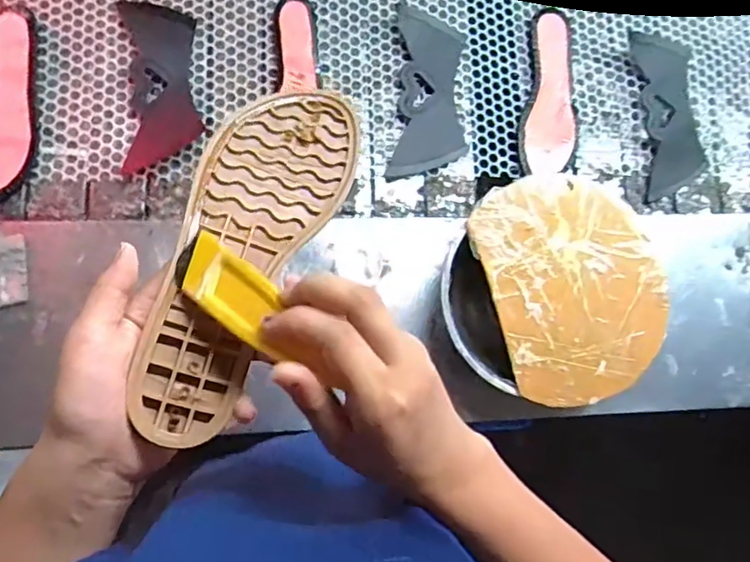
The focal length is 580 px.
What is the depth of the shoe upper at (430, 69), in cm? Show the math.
Edge pixels: (411, 6), (398, 179)
True size: about 21.8 cm
Size in the image = sqrt((411 - 398)^2 + (179 - 6)^2) = 173 px
Depth = focal length * true size / size in the image = 580 * 21.8 / 173 = 73.1 cm
